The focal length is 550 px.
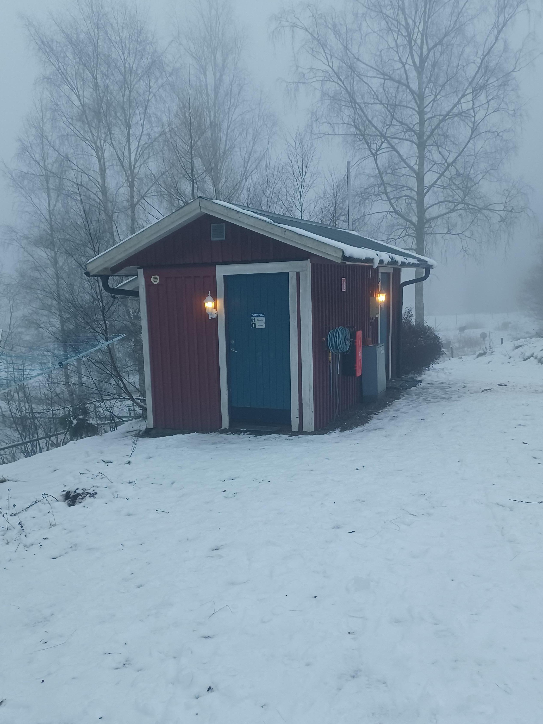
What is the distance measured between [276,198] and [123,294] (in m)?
11.4

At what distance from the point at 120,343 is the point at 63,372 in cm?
229

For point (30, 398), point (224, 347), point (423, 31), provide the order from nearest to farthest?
point (224, 347), point (30, 398), point (423, 31)

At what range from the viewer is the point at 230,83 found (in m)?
20.3

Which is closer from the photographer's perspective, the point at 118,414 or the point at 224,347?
the point at 224,347

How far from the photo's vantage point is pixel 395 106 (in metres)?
17.5

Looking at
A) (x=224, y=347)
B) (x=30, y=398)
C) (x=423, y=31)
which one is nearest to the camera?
(x=224, y=347)

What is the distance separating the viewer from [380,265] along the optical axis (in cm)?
939

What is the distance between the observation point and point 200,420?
8.30 meters

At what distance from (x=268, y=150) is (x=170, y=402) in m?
14.9

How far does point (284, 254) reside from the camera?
7.57 m

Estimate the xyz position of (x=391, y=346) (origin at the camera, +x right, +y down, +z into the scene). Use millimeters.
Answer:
(2675, -343, 12419)

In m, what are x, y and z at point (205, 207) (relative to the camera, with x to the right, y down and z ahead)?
(-0.89, -2.09, 7.51)

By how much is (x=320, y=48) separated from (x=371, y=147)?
11.8 feet

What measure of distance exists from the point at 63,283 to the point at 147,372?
35.7 ft

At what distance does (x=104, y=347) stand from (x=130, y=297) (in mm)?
1488

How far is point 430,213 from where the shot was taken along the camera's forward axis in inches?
768

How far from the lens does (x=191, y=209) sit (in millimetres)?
7595

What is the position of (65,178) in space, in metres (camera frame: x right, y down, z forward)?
(-6.18, -5.50, 16.54)

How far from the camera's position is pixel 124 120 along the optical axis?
56.3ft

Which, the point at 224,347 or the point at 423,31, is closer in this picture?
the point at 224,347

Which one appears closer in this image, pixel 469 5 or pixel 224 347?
pixel 224 347

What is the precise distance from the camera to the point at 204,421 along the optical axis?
8273 millimetres
